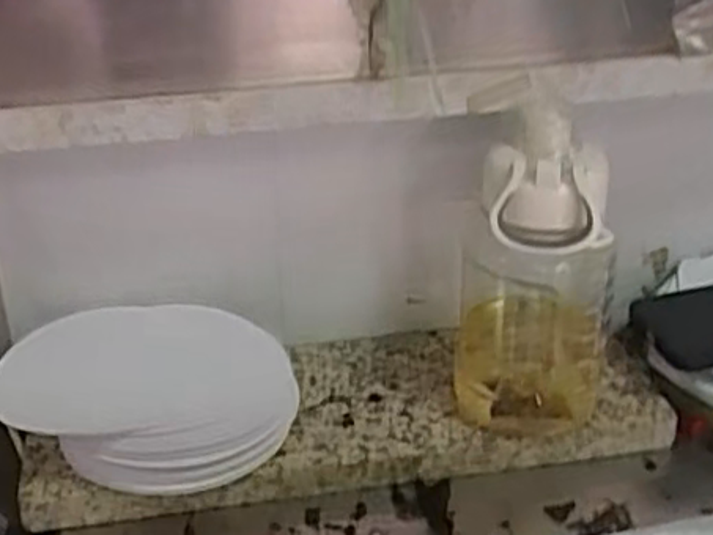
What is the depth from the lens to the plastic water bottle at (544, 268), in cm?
57.9
